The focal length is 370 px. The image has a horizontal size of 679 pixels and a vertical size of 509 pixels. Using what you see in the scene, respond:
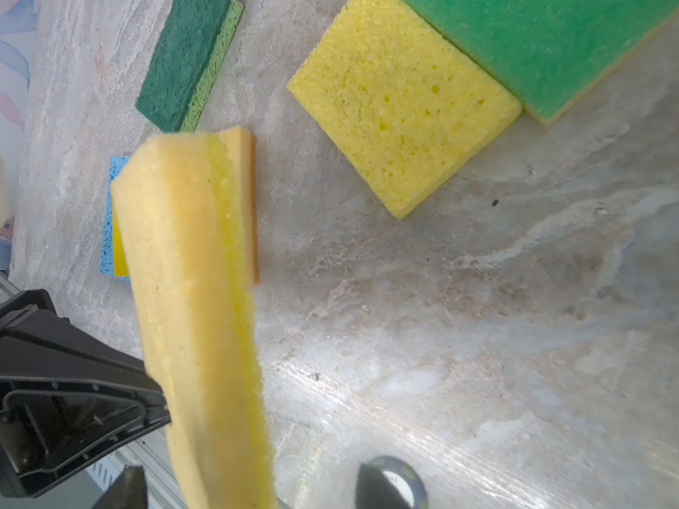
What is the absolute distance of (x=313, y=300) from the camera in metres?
0.265

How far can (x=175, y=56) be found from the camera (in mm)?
308

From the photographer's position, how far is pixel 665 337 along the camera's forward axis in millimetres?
198

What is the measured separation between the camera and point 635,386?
7.88 inches

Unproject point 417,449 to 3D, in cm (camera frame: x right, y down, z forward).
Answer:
(4.5, 11.1, 23.2)

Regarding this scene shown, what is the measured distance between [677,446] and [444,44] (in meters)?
0.208

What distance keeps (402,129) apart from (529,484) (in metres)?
0.191

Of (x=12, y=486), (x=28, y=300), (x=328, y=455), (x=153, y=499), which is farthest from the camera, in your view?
(x=153, y=499)

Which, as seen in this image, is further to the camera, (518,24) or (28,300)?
(518,24)

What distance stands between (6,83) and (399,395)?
0.691m

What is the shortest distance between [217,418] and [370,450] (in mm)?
182

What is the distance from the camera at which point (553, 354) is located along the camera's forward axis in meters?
0.212

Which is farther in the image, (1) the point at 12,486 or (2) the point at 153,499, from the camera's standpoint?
(2) the point at 153,499

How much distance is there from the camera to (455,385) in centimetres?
22.7

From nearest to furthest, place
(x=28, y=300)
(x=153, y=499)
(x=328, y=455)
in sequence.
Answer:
(x=28, y=300) < (x=328, y=455) < (x=153, y=499)

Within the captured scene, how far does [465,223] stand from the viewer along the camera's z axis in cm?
23.2

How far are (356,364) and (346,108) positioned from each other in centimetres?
15.7

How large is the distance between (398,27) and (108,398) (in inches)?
9.55

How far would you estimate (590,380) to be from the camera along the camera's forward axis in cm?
20.6

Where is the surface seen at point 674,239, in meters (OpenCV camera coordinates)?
(0.140, -0.004, 0.200)

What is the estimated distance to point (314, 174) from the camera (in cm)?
27.0

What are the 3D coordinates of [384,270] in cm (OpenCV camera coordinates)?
(2.5, 1.0, 24.7)
